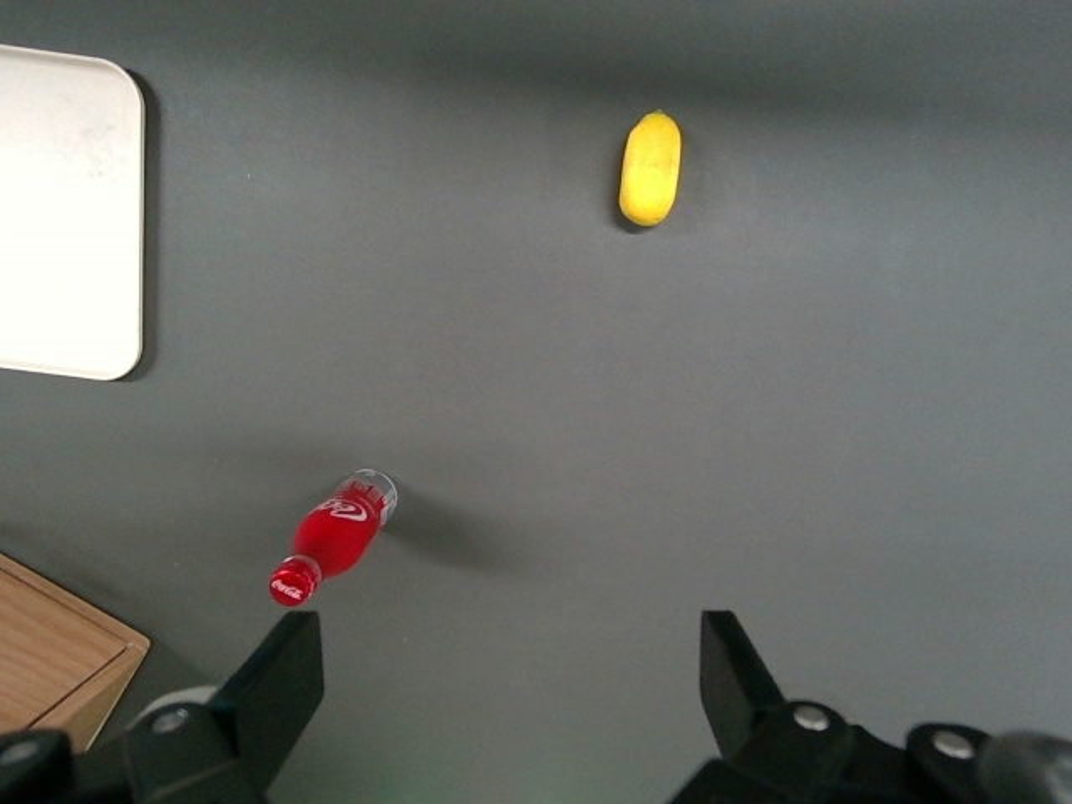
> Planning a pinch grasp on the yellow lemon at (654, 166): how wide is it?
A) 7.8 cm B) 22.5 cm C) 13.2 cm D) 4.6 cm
D)
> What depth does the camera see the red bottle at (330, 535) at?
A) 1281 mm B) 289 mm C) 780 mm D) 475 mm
D)
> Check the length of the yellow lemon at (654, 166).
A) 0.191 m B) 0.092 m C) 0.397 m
B)
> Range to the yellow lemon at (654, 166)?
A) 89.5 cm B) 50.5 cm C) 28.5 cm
B)
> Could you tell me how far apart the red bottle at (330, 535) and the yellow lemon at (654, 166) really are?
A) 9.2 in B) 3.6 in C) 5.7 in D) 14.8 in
D)
